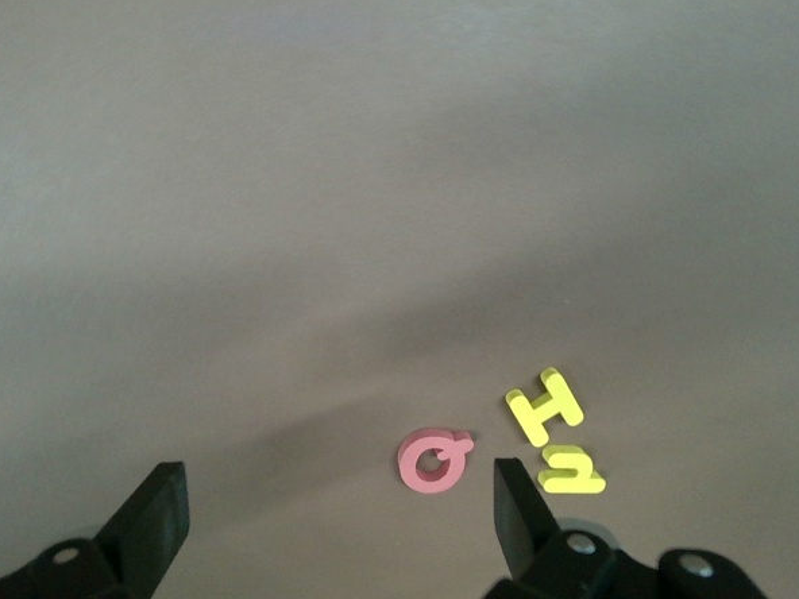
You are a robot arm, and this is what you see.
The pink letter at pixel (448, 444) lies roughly ten centimetres from the fingertips.
